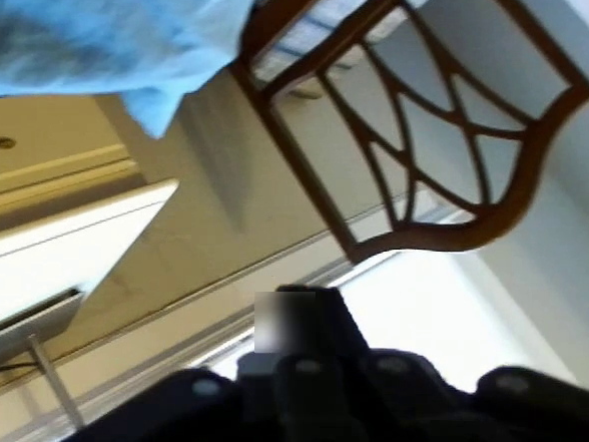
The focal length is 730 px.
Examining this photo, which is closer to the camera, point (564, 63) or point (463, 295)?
point (564, 63)

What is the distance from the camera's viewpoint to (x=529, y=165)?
3.648ft

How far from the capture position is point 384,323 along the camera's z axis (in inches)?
59.99

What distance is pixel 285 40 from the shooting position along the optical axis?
4.660 feet

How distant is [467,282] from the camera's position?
1.69 m

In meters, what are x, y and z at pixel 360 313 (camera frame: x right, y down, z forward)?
(0.127, 0.185, 1.505)

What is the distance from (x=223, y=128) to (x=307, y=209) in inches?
9.80

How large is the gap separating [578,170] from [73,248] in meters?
1.42

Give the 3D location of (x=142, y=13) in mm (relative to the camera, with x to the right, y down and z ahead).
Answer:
(-55, -75, 263)

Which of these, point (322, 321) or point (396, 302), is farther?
point (396, 302)

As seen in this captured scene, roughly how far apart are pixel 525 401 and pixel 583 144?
1.79m

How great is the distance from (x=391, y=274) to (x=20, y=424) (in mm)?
853

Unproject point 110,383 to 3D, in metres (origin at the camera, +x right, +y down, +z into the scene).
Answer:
(-0.286, 0.254, 1.112)

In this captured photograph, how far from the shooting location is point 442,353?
155.6cm

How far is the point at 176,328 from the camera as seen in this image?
123.6cm

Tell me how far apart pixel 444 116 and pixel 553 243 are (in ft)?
2.80

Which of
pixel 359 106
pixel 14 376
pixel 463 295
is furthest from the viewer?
pixel 463 295

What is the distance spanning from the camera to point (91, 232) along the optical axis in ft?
2.73

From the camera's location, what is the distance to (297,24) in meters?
1.40

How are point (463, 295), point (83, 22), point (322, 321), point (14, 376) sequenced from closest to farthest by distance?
point (322, 321) < point (83, 22) < point (14, 376) < point (463, 295)

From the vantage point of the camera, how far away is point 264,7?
1396mm

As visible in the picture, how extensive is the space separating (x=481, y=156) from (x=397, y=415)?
108.9cm

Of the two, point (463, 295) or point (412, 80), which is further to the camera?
point (463, 295)
